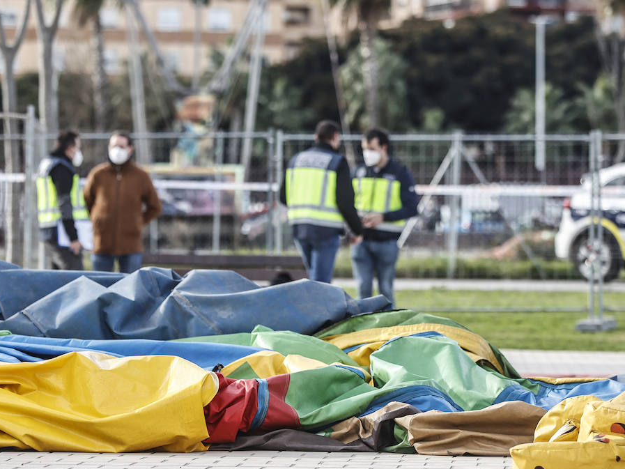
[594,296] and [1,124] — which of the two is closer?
[594,296]

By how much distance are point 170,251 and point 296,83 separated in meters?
46.6

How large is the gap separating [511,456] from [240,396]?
1491 mm

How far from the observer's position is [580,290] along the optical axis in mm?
17817

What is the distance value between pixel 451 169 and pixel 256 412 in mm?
14097

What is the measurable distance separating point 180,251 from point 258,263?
8.39 metres

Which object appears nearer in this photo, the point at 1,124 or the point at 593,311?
the point at 593,311

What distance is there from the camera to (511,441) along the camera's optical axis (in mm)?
6373

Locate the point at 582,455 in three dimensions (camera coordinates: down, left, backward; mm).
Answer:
(924, -1128, -5434)

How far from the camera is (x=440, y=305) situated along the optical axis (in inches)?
613

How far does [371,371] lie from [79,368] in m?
1.64

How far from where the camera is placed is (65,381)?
6.51 meters

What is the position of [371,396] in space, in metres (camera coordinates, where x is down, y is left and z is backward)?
(0.83, -0.30, -6.61)

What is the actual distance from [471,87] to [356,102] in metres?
6.83

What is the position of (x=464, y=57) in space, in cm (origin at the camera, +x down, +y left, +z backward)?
(-903, -775, -6587)

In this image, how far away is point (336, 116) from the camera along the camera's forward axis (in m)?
64.5

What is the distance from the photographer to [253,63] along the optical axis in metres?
41.3

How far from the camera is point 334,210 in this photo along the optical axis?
11171 mm

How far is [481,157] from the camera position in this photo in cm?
2121

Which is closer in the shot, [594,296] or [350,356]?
[350,356]

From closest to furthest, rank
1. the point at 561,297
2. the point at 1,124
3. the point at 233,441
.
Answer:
1. the point at 233,441
2. the point at 561,297
3. the point at 1,124

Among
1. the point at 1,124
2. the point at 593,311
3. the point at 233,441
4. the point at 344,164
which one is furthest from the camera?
the point at 1,124

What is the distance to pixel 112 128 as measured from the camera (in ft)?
191
